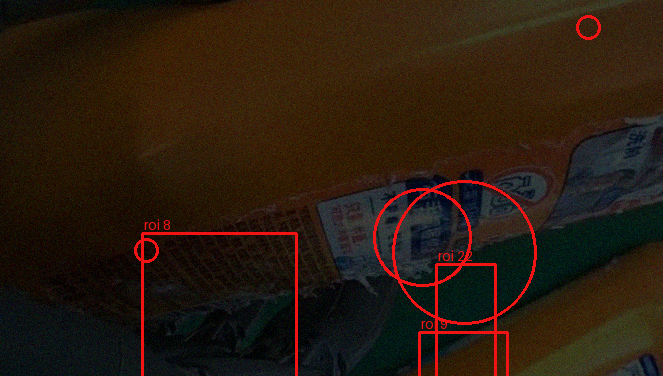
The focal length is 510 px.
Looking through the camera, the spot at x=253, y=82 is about 9.4 cm away.
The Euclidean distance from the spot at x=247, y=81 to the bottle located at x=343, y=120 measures 1.9 cm.
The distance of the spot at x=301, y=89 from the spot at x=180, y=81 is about 2.3 cm.
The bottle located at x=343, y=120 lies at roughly 9.4 cm from the camera.
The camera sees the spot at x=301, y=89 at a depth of 9.2 cm.
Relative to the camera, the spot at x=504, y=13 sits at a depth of 9.2 cm.
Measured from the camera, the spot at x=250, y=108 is 9.2 cm away.
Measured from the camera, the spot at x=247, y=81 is 9.4 cm away.
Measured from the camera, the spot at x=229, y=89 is 9.4 cm away.
